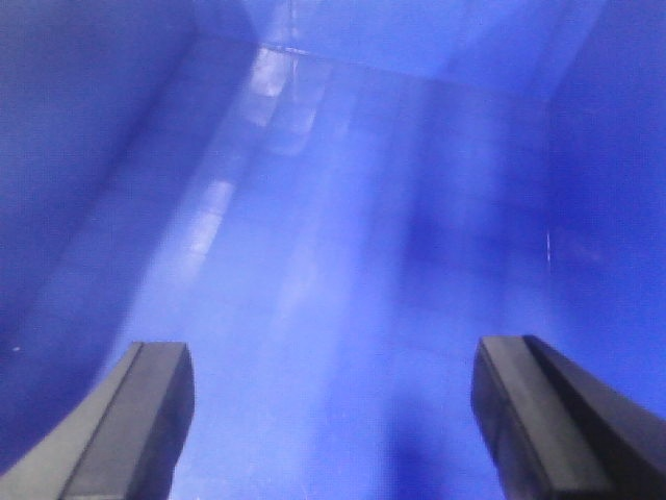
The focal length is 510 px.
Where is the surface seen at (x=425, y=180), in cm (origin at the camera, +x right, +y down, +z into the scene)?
(6.7, -3.7, 37.1)

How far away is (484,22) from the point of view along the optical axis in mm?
380

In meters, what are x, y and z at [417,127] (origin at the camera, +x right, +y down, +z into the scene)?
(0.066, -0.081, 0.400)

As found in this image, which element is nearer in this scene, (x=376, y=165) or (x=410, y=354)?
(x=410, y=354)

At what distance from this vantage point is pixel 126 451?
7.9 centimetres

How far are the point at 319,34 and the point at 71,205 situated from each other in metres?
0.23

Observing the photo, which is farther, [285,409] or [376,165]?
[376,165]

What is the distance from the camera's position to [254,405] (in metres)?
0.28

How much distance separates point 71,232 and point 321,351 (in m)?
0.17

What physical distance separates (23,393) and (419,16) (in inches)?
14.00

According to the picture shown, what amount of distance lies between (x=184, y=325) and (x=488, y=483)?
18.5 cm

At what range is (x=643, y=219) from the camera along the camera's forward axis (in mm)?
259

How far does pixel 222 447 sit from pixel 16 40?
0.744 ft

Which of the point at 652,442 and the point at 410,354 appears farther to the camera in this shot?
the point at 410,354

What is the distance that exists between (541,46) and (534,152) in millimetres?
77

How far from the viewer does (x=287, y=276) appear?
12.71 inches

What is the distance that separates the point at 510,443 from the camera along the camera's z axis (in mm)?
89

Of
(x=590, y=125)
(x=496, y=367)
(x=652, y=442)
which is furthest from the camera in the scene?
(x=590, y=125)

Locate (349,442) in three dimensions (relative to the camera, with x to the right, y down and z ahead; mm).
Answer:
(9, 109, 270)

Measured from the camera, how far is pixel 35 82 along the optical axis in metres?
0.27

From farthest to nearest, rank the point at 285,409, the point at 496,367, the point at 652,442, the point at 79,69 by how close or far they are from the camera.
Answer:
the point at 79,69 → the point at 285,409 → the point at 496,367 → the point at 652,442

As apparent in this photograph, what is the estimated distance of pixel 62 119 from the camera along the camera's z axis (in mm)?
299

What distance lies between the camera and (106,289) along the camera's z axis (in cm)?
31.3
